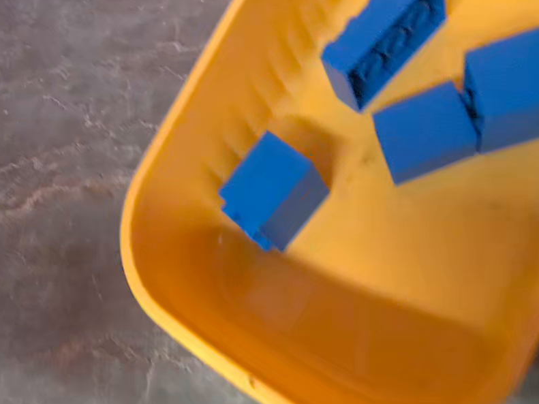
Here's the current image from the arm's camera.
Operator: If the blue lego at (405, 11) drifted to the right in the image and the blue brick at (273, 193) didn't move, would the two get closer horizontally?
Robot: No.
Operator: A horizontal scan of the image sees the blue lego at (405, 11) before the blue brick at (273, 193). At which edge, right or left, does the scan finish?
Robot: Left.
Operator: Which of the blue brick at (273, 193) or the blue lego at (405, 11) sits with a smaller gap to the image's upper border?
Robot: The blue lego.
